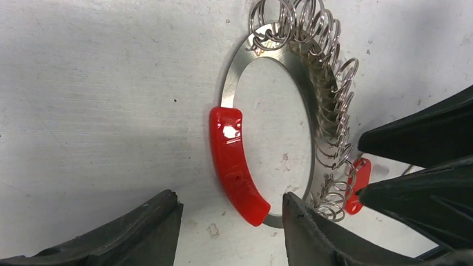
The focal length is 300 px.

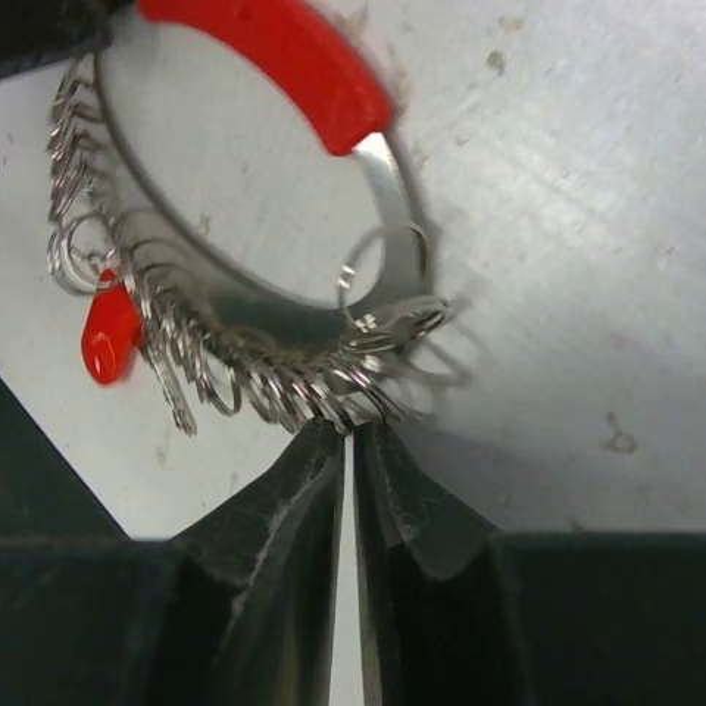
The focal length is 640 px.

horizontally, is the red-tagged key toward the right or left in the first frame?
Right

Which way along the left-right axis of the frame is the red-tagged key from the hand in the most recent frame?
Left

